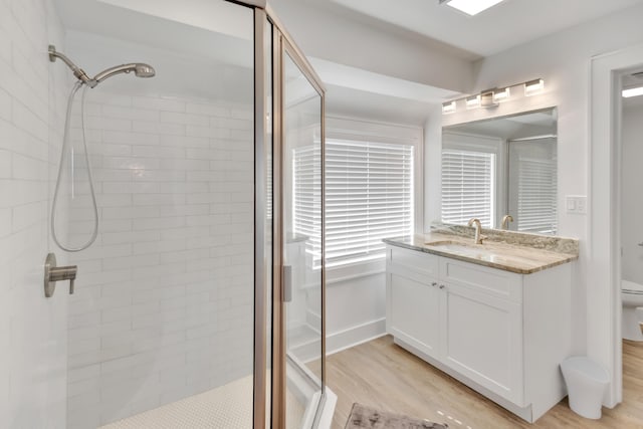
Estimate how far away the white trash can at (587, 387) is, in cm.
188.0
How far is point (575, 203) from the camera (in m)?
2.09
